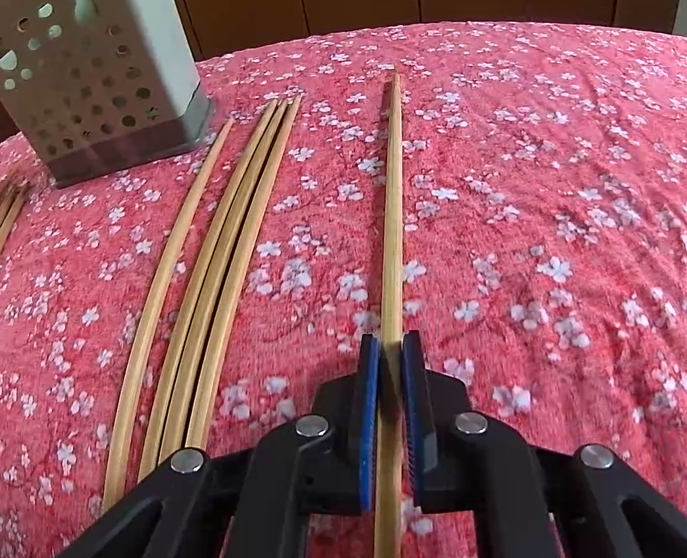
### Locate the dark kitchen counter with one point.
I can't spot any dark kitchen counter.

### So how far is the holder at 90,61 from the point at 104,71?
1.1 centimeters.

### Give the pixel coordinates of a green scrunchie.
I don't see a green scrunchie.

